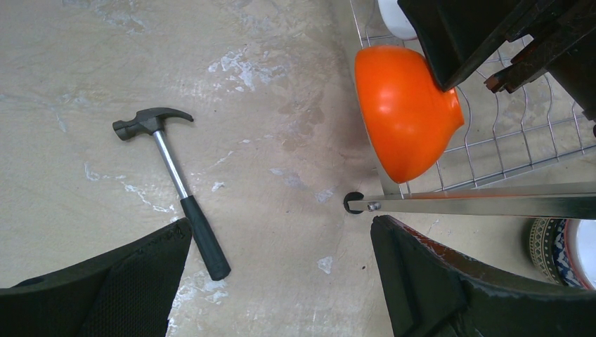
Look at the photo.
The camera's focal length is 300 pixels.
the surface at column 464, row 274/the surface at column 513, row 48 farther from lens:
The surface at column 513, row 48
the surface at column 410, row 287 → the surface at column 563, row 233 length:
0.290m
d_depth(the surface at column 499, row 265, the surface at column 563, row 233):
0.061m
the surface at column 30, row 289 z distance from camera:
0.065m
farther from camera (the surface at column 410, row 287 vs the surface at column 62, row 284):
The surface at column 410, row 287
